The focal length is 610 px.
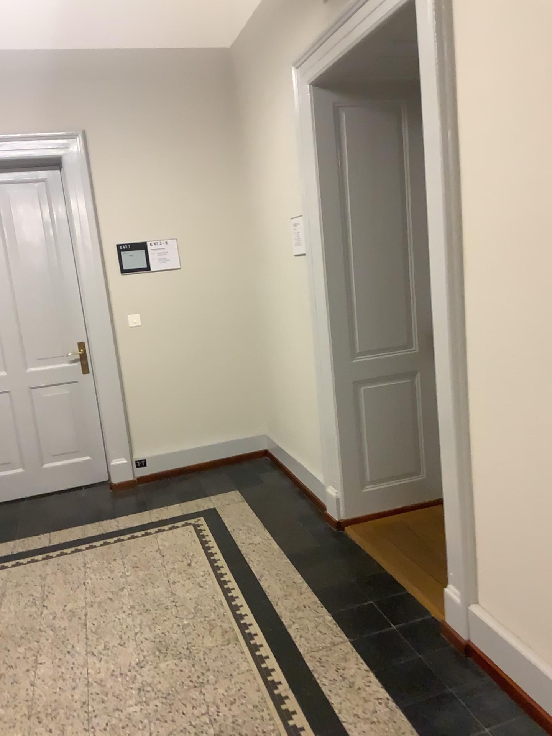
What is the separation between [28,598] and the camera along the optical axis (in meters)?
2.99

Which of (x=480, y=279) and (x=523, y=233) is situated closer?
(x=523, y=233)

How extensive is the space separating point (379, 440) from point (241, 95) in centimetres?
259

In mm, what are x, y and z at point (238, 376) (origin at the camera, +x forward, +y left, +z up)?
(4711, 278, -129)

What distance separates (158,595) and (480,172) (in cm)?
229

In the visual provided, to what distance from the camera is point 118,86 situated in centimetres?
415

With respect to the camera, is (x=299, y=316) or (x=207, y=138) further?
(x=207, y=138)

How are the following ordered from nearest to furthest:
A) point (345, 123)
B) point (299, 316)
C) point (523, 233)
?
1. point (523, 233)
2. point (345, 123)
3. point (299, 316)

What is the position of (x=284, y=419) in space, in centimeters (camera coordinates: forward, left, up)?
(421, -7, -41)

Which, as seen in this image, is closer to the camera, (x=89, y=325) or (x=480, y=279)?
(x=480, y=279)

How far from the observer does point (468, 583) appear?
7.32ft

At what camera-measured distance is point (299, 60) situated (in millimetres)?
3074

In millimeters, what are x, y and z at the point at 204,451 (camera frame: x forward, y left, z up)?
(4645, 536, -695)

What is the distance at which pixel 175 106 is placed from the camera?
4.28m

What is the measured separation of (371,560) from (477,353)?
1.42m

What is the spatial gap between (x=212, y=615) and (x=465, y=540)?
3.83 ft

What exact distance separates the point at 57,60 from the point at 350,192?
2.30 meters

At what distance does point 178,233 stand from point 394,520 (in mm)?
2476

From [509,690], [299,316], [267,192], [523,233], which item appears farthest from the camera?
[267,192]

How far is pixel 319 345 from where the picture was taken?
3270mm

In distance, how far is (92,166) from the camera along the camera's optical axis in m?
4.16

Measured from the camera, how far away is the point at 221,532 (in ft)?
11.5

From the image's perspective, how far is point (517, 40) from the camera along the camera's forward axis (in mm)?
1656
